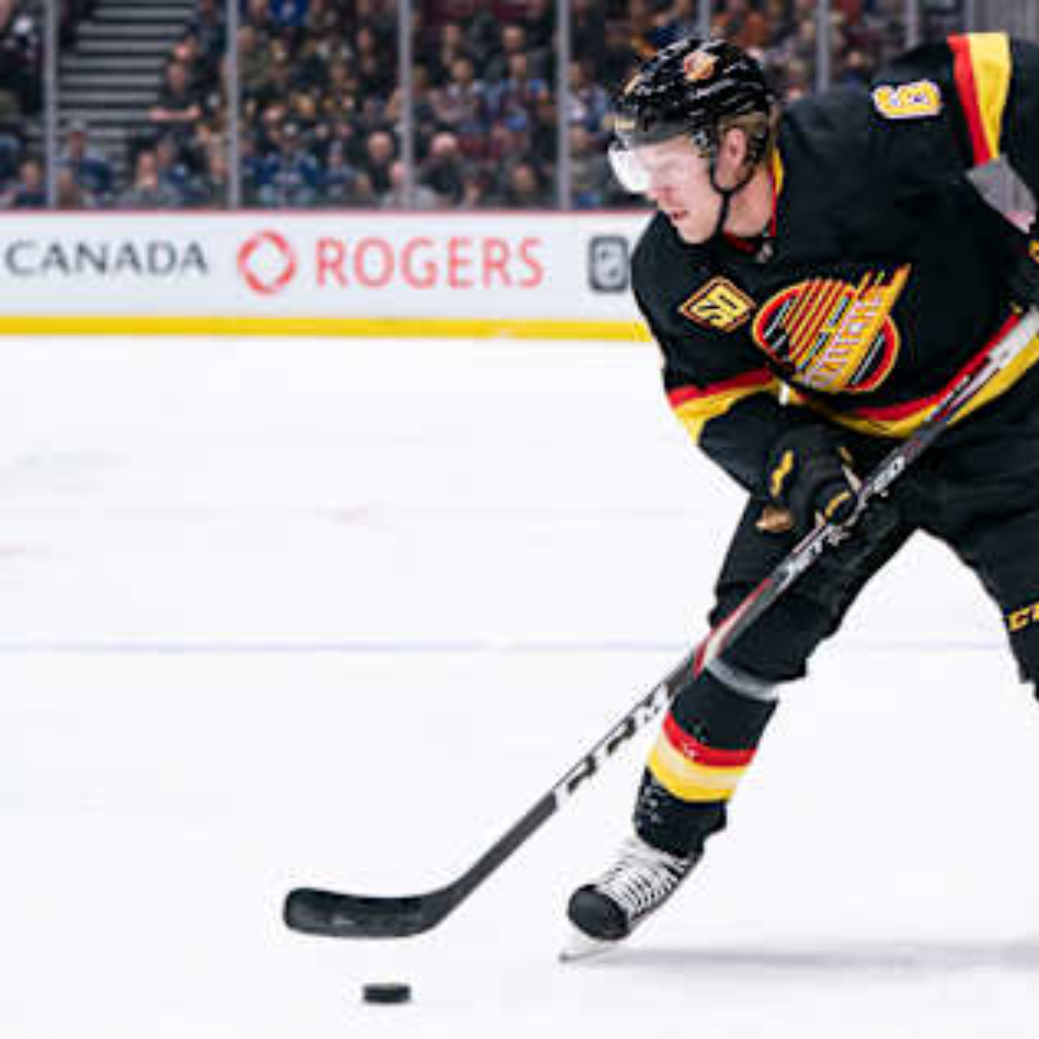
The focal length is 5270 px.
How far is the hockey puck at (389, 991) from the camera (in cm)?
557.0
